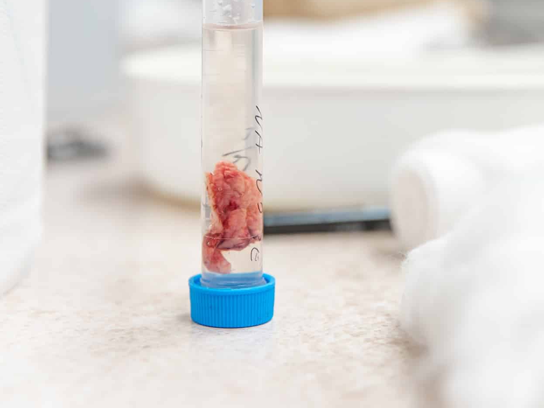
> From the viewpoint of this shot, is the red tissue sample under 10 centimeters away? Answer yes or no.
No.
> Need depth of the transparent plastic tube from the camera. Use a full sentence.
Seen from the camera, the transparent plastic tube lies at a depth of 32.7 centimeters.
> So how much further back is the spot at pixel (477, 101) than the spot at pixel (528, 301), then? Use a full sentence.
From the viewpoint, the spot at pixel (477, 101) is farther than the spot at pixel (528, 301) by approximately 16.8 centimeters.
